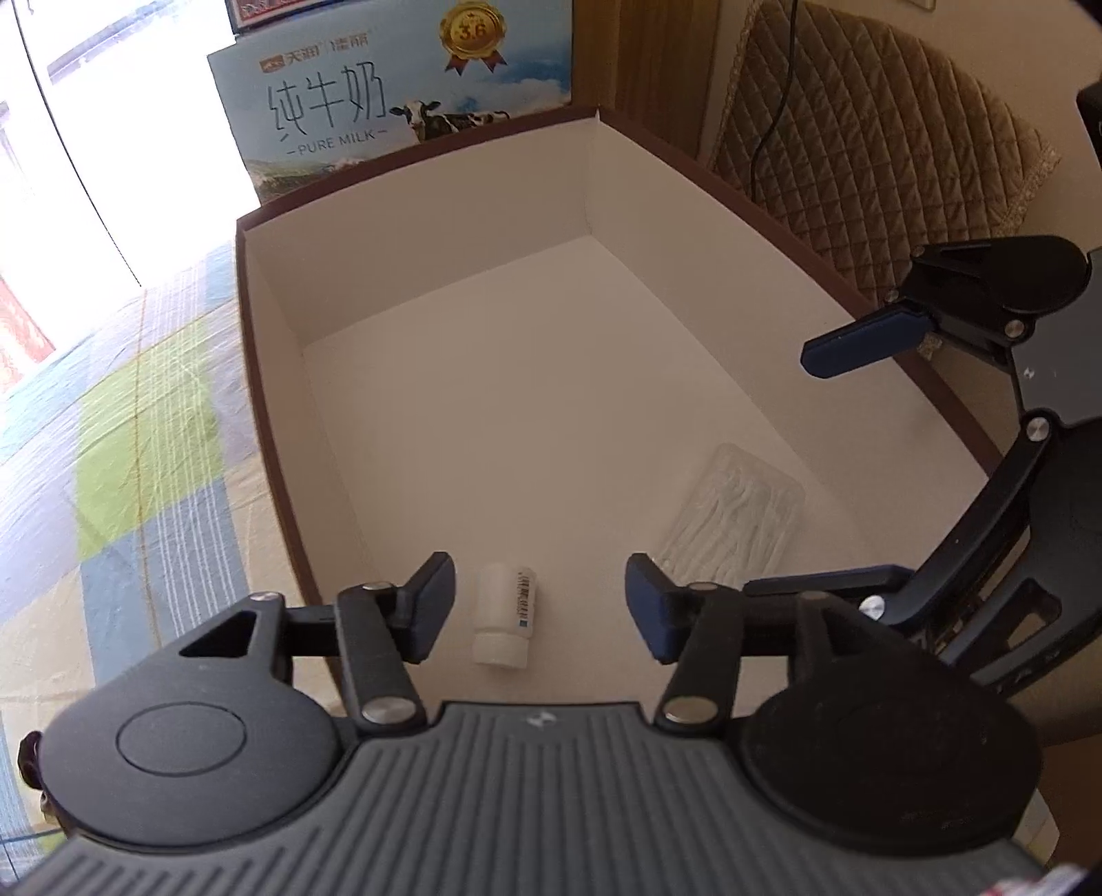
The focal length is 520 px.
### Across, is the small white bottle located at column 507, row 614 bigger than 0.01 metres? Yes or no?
yes

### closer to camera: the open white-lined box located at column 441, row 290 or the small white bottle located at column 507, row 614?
the small white bottle

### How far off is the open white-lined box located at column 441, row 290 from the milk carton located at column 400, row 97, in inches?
6.1 inches

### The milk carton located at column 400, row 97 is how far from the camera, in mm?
306 millimetres

